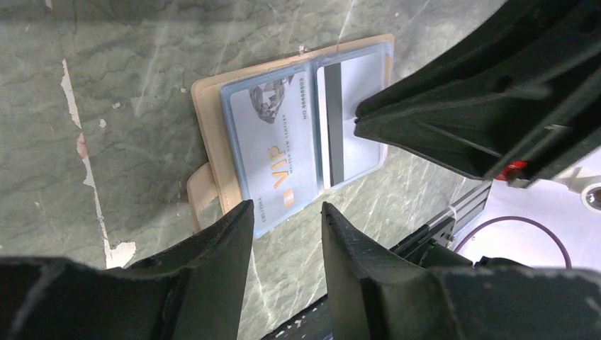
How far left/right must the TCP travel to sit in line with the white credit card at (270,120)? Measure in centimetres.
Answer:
1.1 cm left
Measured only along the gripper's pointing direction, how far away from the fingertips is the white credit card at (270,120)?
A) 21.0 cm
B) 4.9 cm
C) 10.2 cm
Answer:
B
